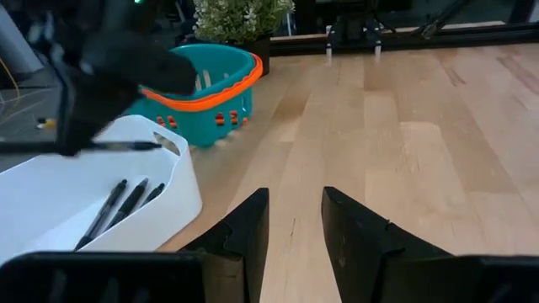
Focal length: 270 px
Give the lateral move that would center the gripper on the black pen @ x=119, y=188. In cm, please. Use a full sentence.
Centering the tool tip on the black pen @ x=119, y=188 calls for a sideways translation of 20.0 centimetres left.

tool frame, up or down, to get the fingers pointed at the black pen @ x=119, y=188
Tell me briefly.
Move down.

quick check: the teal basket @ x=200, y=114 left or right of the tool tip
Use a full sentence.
To bring the tool in line with the teal basket @ x=200, y=114, nudge it left.

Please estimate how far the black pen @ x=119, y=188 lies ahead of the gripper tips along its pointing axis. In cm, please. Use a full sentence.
Counting only the direction the gripper points, the black pen @ x=119, y=188 is ahead of the jaw tips by 20.3 centimetres.

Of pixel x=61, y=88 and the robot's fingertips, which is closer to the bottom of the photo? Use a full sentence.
The robot's fingertips are closer to the bottom edge than pixel x=61, y=88.

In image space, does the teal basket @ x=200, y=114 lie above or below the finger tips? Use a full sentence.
The teal basket @ x=200, y=114 appears above the finger tips in the photo.

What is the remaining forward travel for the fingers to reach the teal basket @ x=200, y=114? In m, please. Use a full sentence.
Along the tool axis, the teal basket @ x=200, y=114 sits beyond the tool tip by 0.251 metres.

